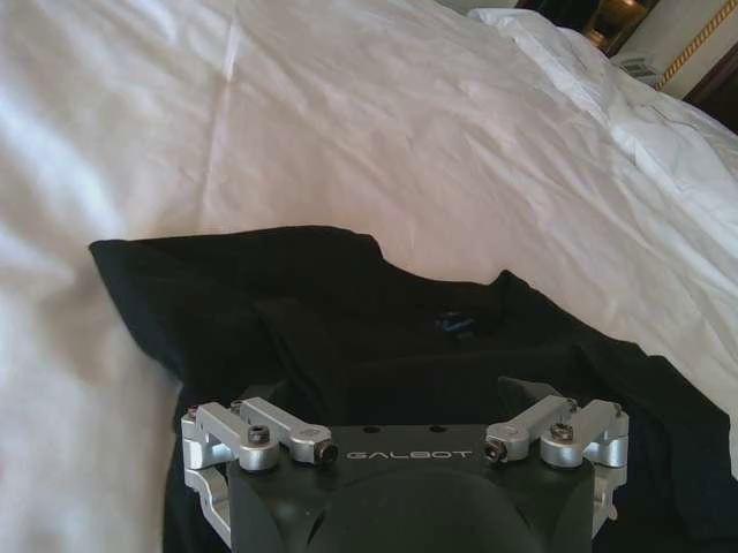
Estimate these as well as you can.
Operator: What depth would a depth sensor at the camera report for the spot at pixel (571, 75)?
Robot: 1172 millimeters
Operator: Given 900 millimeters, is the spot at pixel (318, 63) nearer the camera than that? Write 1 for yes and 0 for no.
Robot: 1
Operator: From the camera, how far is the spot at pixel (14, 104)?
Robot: 315 millimeters
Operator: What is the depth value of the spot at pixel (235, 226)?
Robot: 318 millimeters
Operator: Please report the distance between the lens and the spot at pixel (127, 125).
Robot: 343 millimeters
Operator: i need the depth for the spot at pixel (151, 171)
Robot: 318 millimeters
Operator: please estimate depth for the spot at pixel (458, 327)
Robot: 364 millimeters
